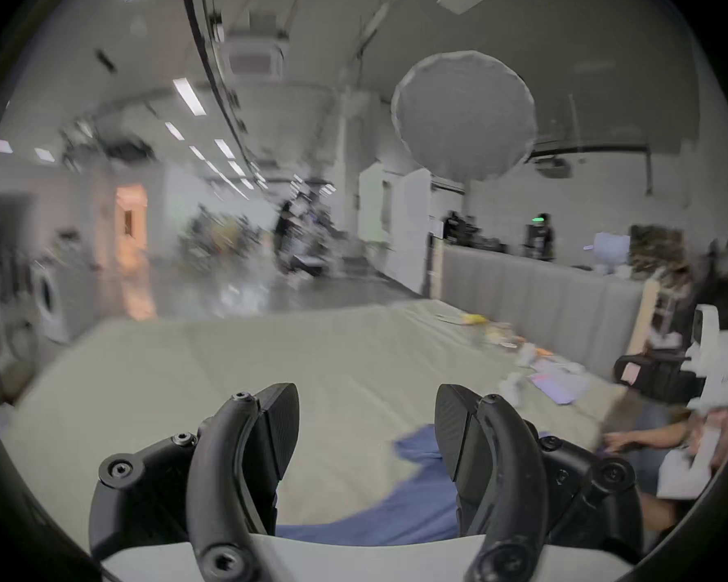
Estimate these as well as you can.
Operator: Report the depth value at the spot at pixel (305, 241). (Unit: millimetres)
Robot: 4107 mm
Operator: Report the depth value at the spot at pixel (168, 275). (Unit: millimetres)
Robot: 4204 mm
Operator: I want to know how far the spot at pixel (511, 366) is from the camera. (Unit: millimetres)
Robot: 681 mm
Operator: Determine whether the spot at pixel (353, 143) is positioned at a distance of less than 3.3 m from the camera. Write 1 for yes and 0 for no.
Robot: 0
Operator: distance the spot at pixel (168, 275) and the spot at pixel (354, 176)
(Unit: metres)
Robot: 5.40 m
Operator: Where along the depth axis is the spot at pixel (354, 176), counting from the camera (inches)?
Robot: 229 in
